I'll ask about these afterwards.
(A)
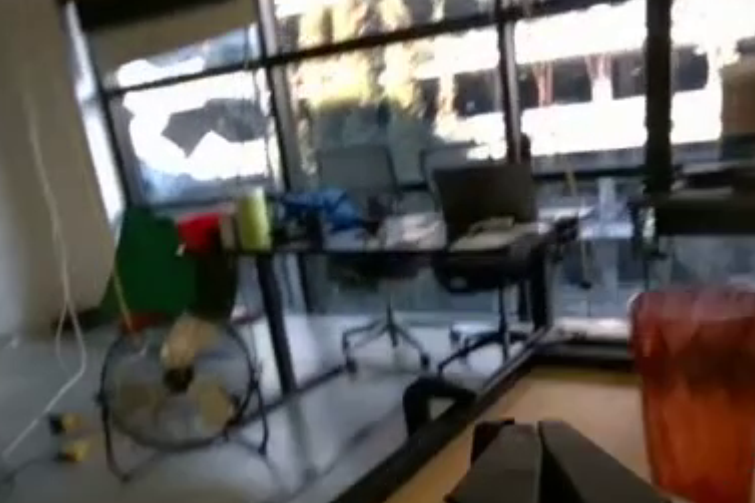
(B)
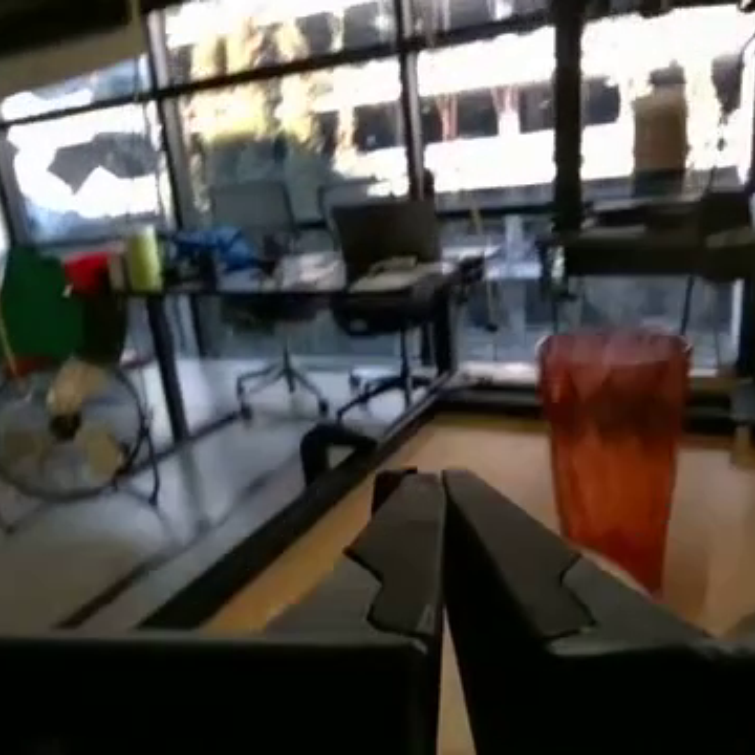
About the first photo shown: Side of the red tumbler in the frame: right.
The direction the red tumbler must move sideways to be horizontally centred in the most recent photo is left.
